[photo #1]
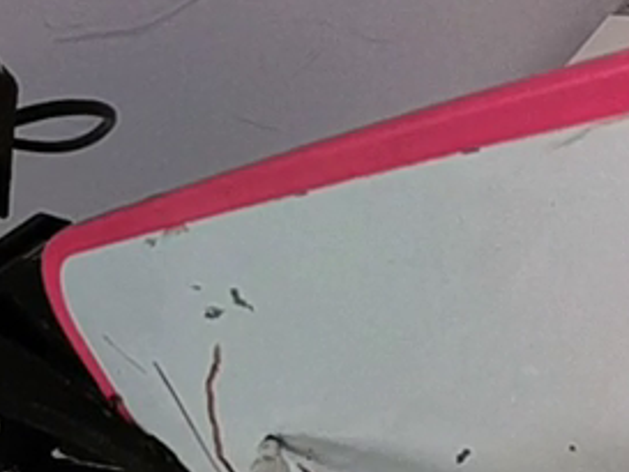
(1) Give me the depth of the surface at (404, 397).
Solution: About 12.7 centimetres.
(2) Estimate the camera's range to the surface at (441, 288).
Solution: About 11.0 centimetres.
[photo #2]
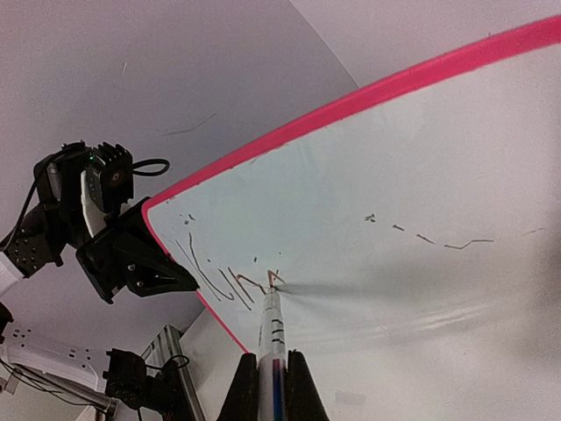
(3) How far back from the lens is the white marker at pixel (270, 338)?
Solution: About 11.5 centimetres.
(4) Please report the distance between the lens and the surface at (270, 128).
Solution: About 66.3 centimetres.
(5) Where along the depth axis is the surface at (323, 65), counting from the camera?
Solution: About 68.2 centimetres.
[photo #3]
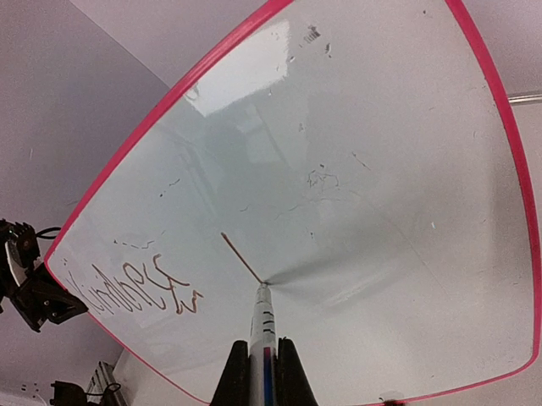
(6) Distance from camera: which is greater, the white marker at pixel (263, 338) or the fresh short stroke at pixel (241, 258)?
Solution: The fresh short stroke.
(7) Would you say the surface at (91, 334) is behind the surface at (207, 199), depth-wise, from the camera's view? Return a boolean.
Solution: True
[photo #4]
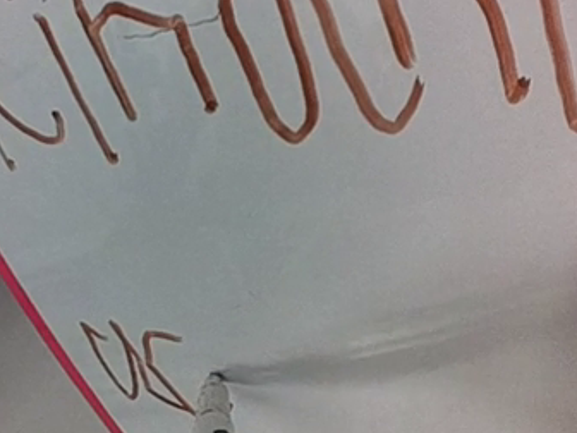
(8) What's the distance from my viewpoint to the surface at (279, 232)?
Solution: About 12.9 centimetres.
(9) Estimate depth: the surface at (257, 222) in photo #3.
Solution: About 14.4 centimetres.
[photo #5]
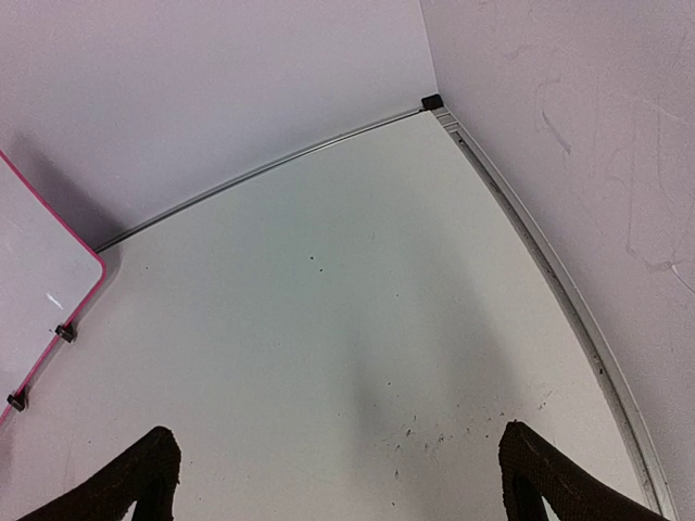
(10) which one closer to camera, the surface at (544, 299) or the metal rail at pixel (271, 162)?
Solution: The surface at (544, 299).
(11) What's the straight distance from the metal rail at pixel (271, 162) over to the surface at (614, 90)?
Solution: About 50.2 centimetres.
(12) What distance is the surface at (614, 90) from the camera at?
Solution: About 16.5 centimetres.
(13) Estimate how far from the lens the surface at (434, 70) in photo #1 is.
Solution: About 67.8 centimetres.
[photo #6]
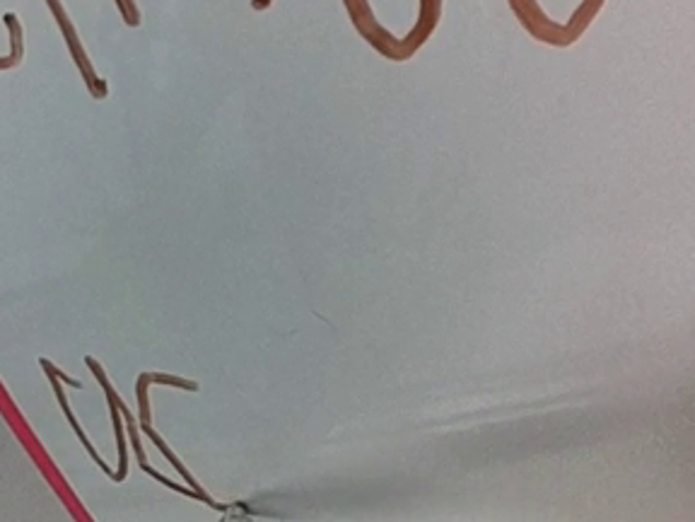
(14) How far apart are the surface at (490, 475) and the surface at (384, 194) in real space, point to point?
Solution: About 5.4 centimetres.
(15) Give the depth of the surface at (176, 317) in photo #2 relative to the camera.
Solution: About 65.4 centimetres.
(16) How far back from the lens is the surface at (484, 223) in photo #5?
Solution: About 35.8 centimetres.
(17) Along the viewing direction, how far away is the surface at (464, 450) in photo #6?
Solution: About 13.2 centimetres.
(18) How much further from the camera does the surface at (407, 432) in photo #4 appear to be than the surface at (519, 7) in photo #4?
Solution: About 6.5 centimetres.
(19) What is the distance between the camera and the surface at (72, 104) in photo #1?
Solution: About 53.1 centimetres.
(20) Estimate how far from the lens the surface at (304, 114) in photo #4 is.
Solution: About 11.1 centimetres.
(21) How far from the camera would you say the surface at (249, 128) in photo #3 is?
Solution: About 11.9 centimetres.
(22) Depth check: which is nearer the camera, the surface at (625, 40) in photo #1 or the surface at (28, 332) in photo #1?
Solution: The surface at (28, 332) in photo #1.
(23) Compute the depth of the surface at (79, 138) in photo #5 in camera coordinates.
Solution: About 47.6 centimetres.
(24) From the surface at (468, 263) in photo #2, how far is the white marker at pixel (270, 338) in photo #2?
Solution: About 8.0 centimetres.
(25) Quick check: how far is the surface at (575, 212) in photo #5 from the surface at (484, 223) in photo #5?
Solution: About 10.6 centimetres.
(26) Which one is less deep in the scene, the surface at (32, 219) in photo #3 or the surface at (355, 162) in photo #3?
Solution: The surface at (355, 162) in photo #3.
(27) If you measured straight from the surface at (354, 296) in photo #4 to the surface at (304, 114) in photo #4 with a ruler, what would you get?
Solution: About 4.4 centimetres.
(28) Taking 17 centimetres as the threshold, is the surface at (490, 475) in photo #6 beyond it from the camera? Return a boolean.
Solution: False
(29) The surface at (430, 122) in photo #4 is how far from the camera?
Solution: About 10.4 centimetres.
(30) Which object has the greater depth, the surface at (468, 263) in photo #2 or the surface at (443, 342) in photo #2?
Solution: The surface at (443, 342) in photo #2.
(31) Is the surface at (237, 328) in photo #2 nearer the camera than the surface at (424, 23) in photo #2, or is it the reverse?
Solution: The surface at (237, 328) in photo #2.
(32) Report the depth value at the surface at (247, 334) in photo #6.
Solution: About 13.4 centimetres.
